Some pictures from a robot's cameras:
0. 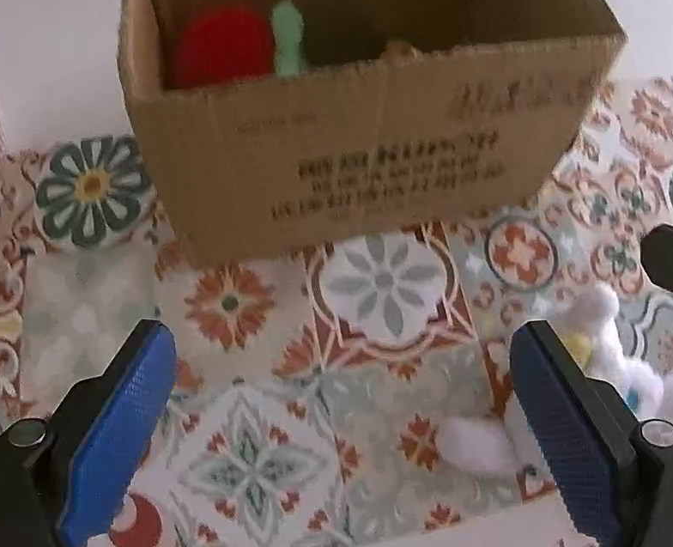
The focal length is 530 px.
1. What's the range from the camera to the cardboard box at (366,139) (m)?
0.235 metres.
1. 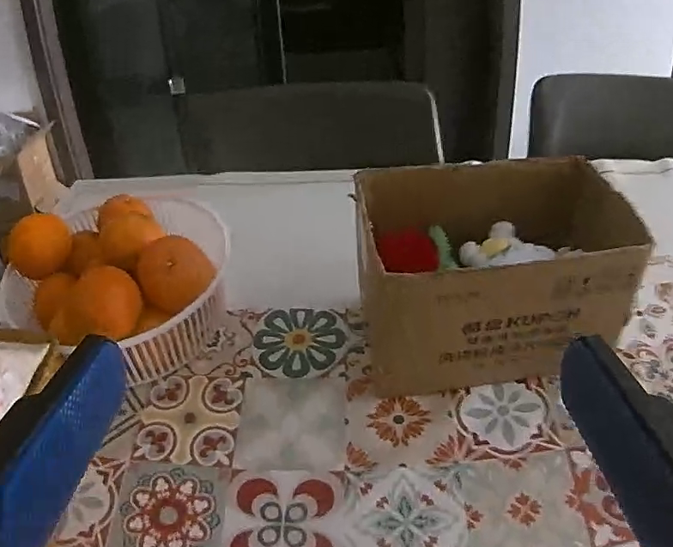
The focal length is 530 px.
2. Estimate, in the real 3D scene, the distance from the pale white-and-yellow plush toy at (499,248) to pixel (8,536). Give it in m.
0.460 metres.
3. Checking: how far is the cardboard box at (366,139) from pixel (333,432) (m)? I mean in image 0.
0.158 metres.
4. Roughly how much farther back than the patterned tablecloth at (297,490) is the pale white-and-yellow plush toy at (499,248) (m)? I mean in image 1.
0.066 metres.
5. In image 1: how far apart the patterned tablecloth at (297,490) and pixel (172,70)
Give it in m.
1.579 metres.
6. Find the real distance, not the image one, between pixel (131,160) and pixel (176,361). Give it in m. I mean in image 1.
1.569 metres.
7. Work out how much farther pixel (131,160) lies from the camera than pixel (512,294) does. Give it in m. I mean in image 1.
1.459 metres.
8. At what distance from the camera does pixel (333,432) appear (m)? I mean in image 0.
0.284 metres.
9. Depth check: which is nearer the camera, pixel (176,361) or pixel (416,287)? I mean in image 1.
Pixel (416,287).
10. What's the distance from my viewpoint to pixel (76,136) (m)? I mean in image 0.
0.363 metres.
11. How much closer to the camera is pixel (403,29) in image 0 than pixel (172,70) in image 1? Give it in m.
1.271 metres.
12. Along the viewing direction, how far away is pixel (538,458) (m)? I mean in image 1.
0.410 metres.
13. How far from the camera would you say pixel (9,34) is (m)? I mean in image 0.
0.418 metres.
